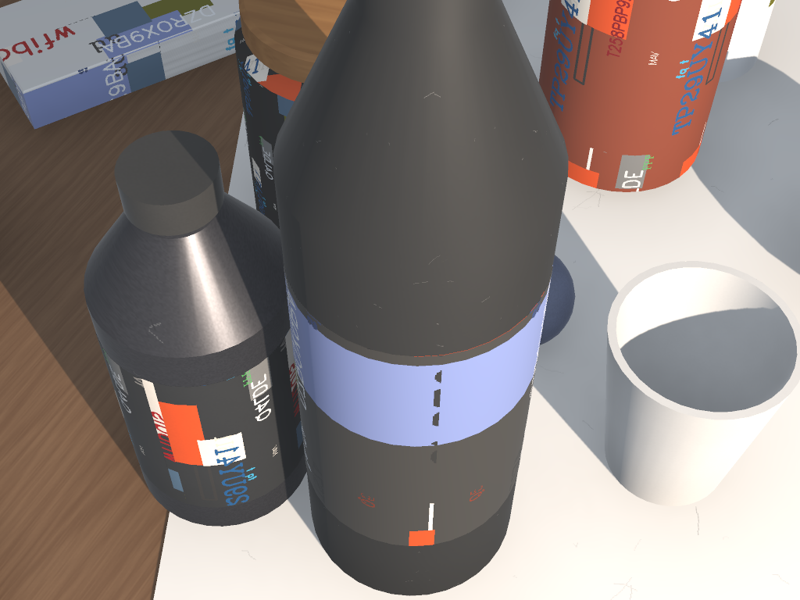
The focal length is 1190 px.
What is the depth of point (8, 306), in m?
0.510
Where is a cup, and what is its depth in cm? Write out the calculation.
Location: (697, 364)
Opposite edges: (700, 499), (705, 262)
Size in the image = √((705 − 700)² + (499 − 262)²) = 237 px
Real size ≈ 9.1 cm
Depth = focal length × real size / size in the image = 1190 × 9.1 / 237 = 45.7 cm
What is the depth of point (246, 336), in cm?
36.3
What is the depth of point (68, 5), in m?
0.594
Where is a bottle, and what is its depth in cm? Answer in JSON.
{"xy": [198, 335], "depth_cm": 35.7}
